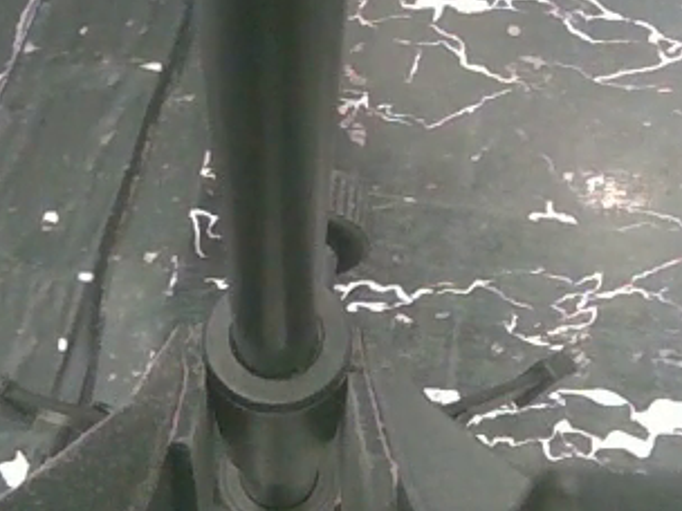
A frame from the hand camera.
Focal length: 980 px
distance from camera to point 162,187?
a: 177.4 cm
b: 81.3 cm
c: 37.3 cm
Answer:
c: 37.3 cm
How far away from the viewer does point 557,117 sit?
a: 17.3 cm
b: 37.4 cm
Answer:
b: 37.4 cm
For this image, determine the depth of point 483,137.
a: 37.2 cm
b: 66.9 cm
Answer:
a: 37.2 cm
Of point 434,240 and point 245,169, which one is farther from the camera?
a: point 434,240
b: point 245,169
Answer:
a: point 434,240
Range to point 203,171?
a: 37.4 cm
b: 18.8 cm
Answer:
a: 37.4 cm
